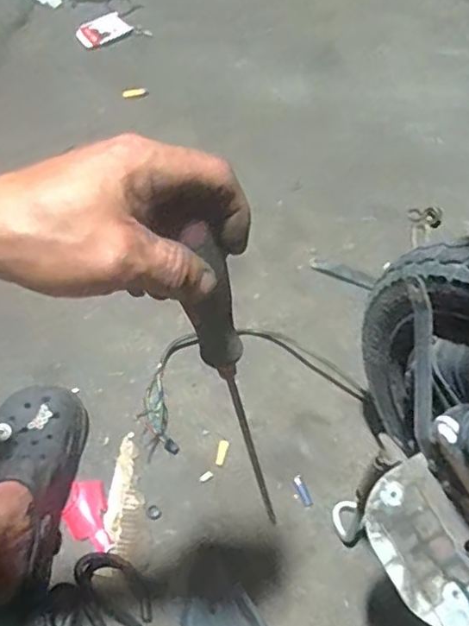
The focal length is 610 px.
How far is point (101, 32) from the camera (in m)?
0.973
